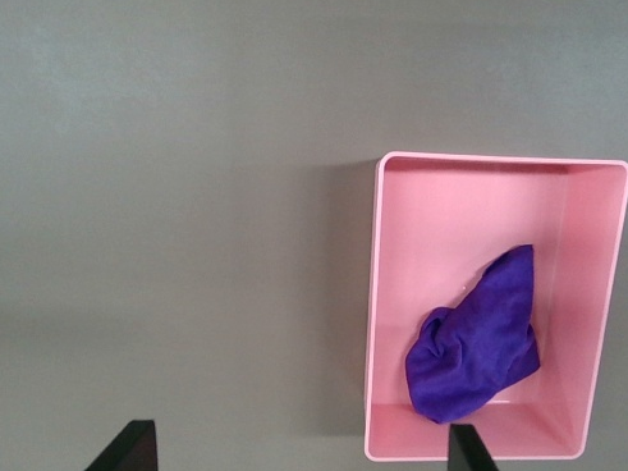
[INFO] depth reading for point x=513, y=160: 47.0 cm.
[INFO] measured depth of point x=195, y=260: 57.0 cm.
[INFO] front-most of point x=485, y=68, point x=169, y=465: Point x=485, y=68.
